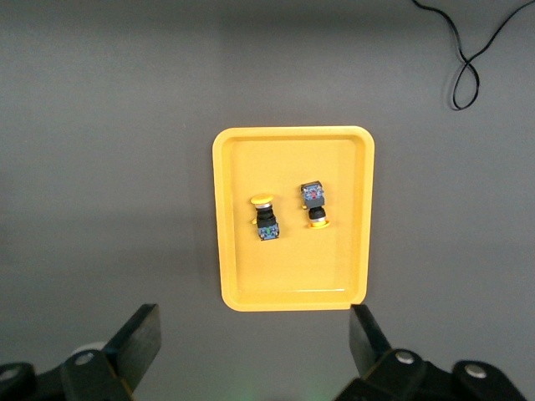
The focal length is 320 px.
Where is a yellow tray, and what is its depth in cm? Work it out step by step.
Pixel: (309, 269)
Opposite edges: (293, 127), (297, 309)
Apparent span = √((297 − 293)² + (309 − 127)²) = 182 px
Actual span ≈ 33.3 cm
Depth = focal length × actual span ÷ apparent span = 320 × 33.3 ÷ 182 = 58.5 cm
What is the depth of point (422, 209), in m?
0.584
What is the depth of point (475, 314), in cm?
63.6
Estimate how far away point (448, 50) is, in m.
0.520
